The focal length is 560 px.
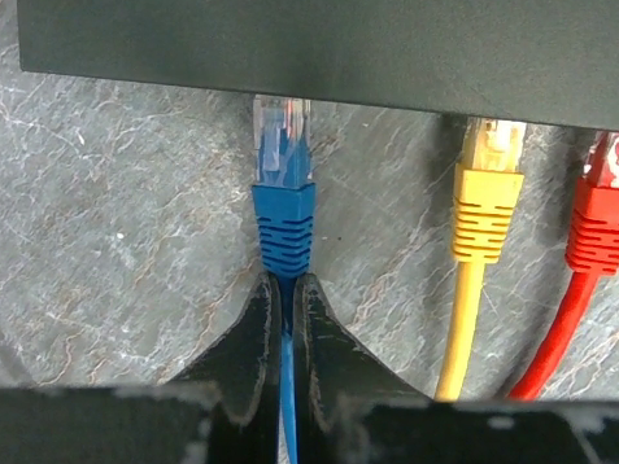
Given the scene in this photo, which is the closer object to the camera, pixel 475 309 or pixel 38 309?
pixel 475 309

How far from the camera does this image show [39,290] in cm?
15.8

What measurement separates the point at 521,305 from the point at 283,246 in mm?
67

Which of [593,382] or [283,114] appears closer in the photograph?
[283,114]

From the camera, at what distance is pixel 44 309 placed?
160 millimetres

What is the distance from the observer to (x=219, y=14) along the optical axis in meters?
0.106

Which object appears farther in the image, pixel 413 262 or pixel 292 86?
pixel 413 262

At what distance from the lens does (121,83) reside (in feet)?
0.455

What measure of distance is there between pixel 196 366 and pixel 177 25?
65mm

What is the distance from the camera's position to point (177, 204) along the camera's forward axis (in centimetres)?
14.8

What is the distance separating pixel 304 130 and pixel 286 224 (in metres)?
0.022

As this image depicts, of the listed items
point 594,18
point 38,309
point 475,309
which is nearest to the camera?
point 594,18

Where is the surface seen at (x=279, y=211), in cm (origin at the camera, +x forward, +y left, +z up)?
(12.8, 0.7, 0.5)

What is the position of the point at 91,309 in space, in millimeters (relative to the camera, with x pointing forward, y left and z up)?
(159, 62, -22)

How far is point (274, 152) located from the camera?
12.5cm

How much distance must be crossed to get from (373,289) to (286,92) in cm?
6.3

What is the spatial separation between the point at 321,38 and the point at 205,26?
0.074 ft

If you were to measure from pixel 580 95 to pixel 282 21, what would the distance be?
59mm

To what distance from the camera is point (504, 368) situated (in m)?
0.157

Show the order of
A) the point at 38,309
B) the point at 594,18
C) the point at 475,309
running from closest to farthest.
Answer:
the point at 594,18
the point at 475,309
the point at 38,309

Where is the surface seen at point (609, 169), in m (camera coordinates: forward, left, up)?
(0.122, -0.065, 0.014)

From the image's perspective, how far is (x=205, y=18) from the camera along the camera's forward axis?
107mm

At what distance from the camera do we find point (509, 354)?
15.5cm
